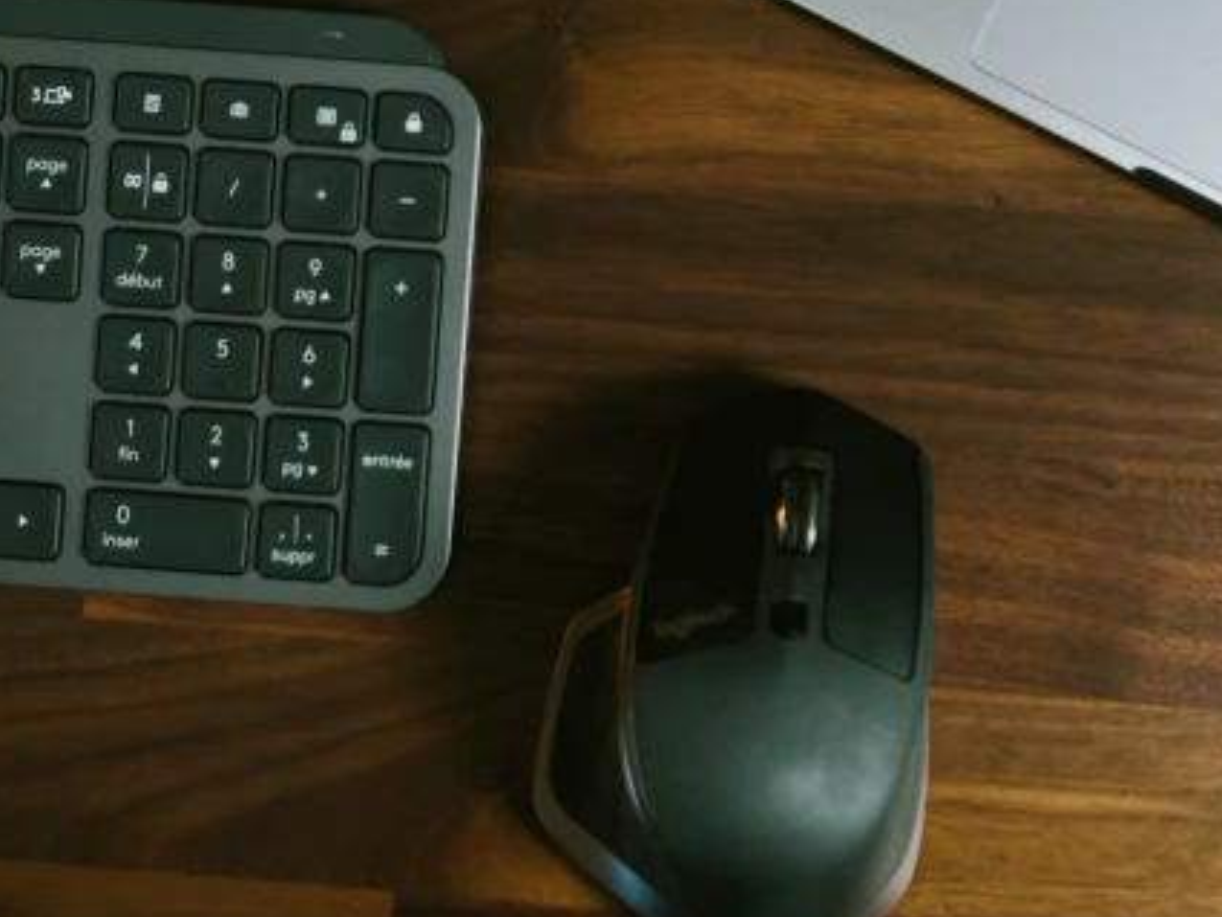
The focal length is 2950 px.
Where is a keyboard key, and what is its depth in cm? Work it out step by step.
Position in the image: (165, 533)
Opposite edges: (87, 524), (245, 541)
Size in pixels = sqrt((245 - 87)^2 + (541 - 524)^2) = 159 px
True size: about 3.5 cm
Distance from the camera = focal length * true size / size in pixels = 2950 * 3.5 / 159 = 64.9 cm
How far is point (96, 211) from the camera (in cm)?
65.1
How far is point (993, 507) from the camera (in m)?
0.661
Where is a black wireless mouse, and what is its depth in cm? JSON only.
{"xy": [760, 694], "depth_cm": 60.3}
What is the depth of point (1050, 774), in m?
0.655
